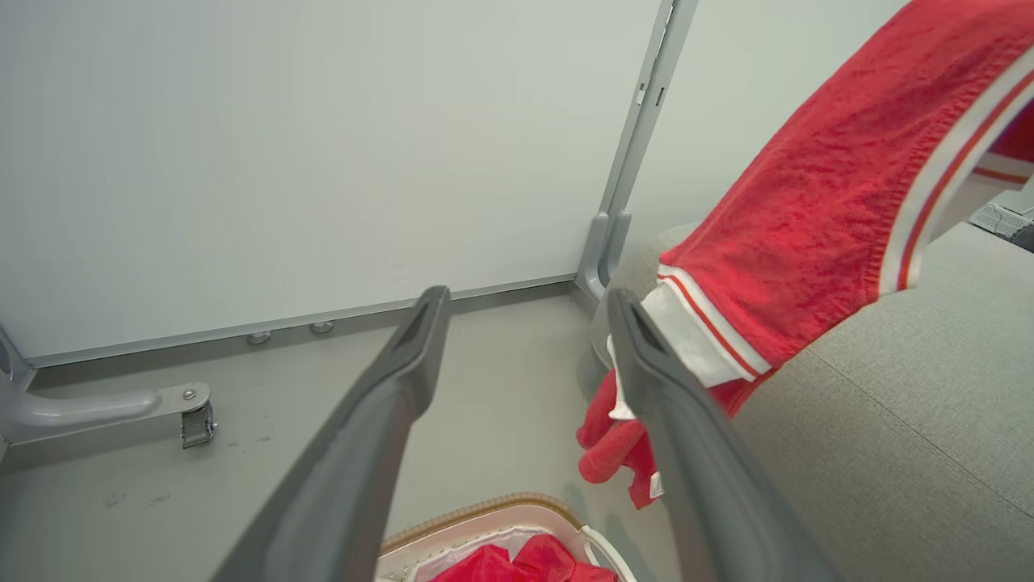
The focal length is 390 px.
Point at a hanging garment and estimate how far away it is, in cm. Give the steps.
Location: (823, 226)
Endpoints: (793, 114), (922, 253)
Size in pixels = √((922 − 793)² + (253 − 114)²) = 190 px
True size ≈ 9.4 cm
Depth = focal length × true size / size in pixels = 390 × 9.4 / 190 = 19.3 cm
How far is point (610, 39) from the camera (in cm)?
63.2
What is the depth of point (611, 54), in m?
0.648
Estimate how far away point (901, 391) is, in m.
0.357
